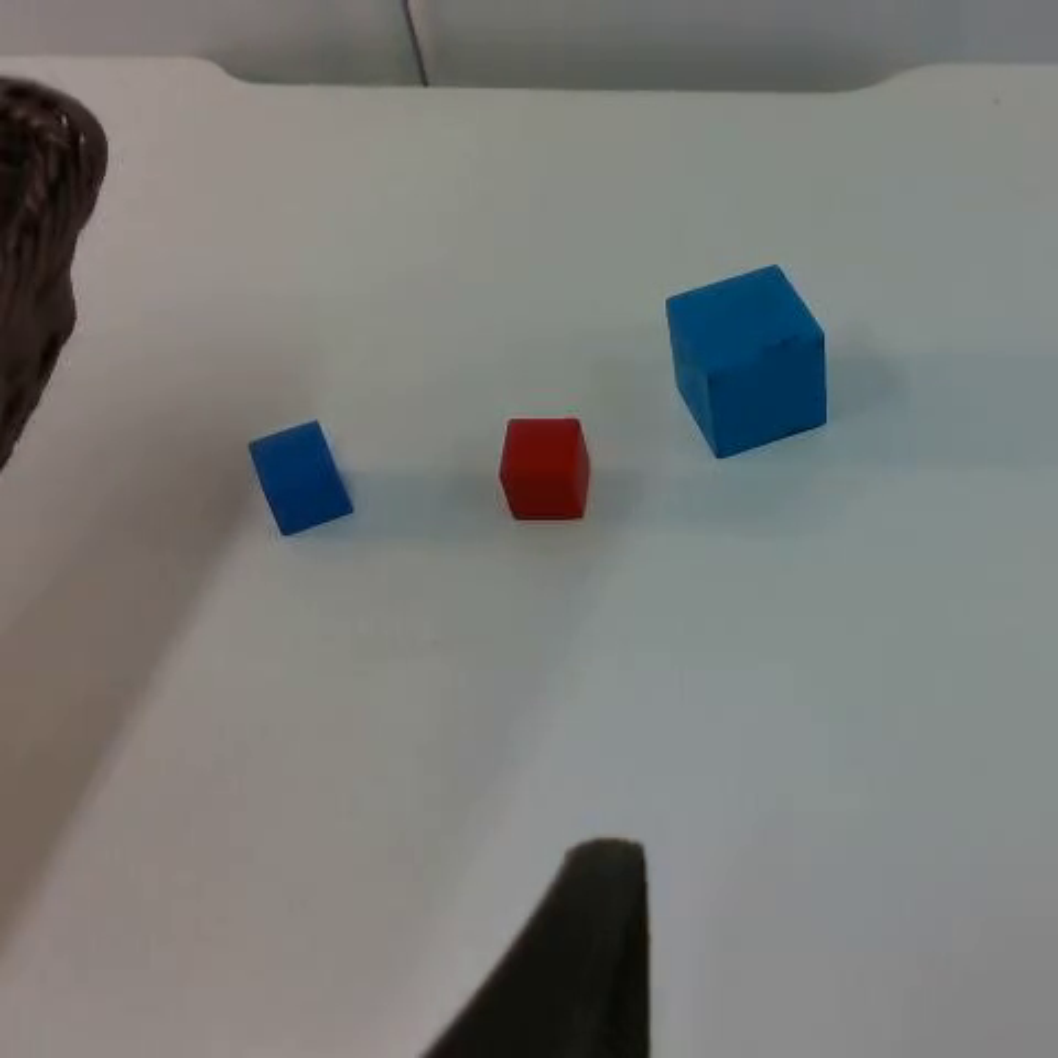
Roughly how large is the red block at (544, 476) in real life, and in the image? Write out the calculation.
Actual size: about 4.0 cm
Endpoints: (544, 419), (544, 521)
Apparent size = 521 - 419 = 102 px
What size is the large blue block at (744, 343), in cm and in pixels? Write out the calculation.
Actual size: about 6.7 cm
Endpoints: (724, 281), (776, 440)
Apparent size = sqrt((776 - 724)^2 + (440 - 281)^2) = 167 px
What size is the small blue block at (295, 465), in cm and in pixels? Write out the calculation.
Actual size: about 4.0 cm
Endpoints: (282, 431), (319, 525)
Apparent size = sqrt((319 - 282)^2 + (525 - 431)^2) = 101 px
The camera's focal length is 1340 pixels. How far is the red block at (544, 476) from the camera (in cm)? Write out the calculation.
Distance from the camera = focal length * actual size / apparent size = 1340 * 4.0 / 102 = 52.5 cm
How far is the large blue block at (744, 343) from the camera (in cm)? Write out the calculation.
Distance from the camera = focal length * actual size / apparent size = 1340 * 6.7 / 167 = 53.8 cm
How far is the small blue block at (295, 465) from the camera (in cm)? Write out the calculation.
Distance from the camera = focal length * actual size / apparent size = 1340 * 4.0 / 101 = 53.1 cm
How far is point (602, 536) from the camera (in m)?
0.523
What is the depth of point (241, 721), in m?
0.479
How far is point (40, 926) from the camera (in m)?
0.433
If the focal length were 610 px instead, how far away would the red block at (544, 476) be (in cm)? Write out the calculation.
Distance from the camera = focal length * actual size / apparent size = 610 * 4.0 / 102 = 23.9 cm
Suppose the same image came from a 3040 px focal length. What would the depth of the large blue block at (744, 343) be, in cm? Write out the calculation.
Distance from the camera = focal length * actual size / apparent size = 3040 * 6.7 / 167 = 122.0 cm
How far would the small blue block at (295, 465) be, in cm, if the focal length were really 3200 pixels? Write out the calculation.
Distance from the camera = focal length * actual size / apparent size = 3200 * 4.0 / 101 = 126.7 cm
